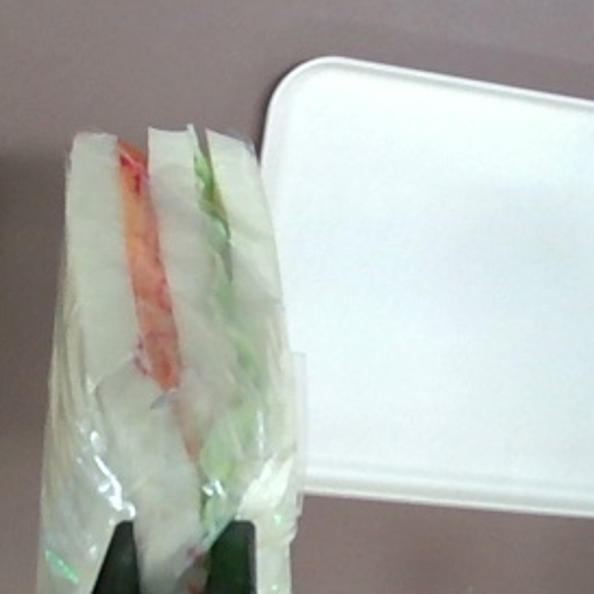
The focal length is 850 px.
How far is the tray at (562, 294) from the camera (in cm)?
55.5
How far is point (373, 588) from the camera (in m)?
0.58
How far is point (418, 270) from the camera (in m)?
0.51
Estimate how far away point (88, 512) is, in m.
0.16
